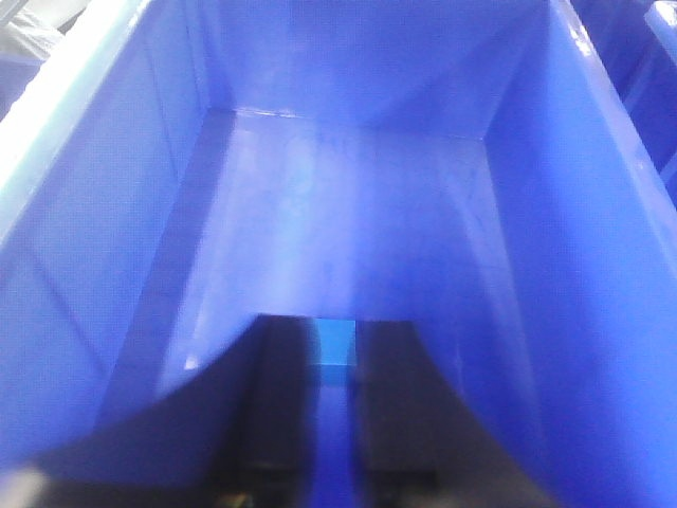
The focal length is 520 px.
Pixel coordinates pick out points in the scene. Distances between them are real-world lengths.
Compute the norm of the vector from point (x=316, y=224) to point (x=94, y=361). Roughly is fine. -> 9 inches.
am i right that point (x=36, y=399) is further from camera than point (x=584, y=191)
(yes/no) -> No.
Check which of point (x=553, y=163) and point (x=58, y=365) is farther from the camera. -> Point (x=553, y=163).
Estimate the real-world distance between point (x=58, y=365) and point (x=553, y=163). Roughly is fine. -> 15 inches.
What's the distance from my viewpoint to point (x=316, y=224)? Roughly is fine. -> 19 inches.
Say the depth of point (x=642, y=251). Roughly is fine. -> 11 inches.
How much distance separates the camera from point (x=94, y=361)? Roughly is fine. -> 13 inches.
